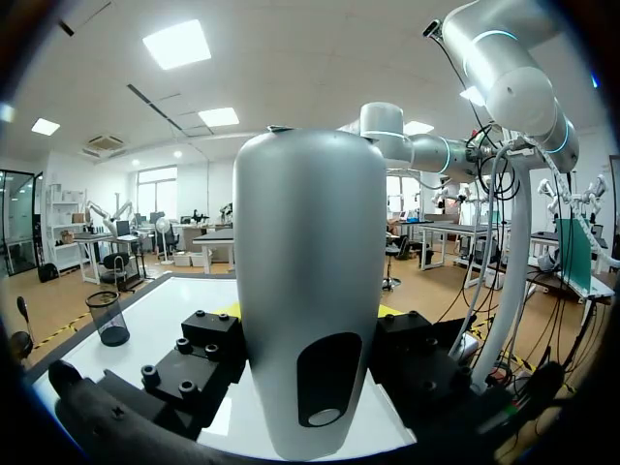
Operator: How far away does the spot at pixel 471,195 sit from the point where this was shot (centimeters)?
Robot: 259.2 cm
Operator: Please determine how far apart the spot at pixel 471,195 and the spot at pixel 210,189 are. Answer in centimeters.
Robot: 584.0 cm
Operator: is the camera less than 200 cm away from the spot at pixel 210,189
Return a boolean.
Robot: False
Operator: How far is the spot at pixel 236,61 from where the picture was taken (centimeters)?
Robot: 154.8 cm
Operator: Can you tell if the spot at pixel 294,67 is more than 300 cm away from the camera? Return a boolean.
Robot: False
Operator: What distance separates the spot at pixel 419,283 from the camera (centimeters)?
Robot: 245.6 cm
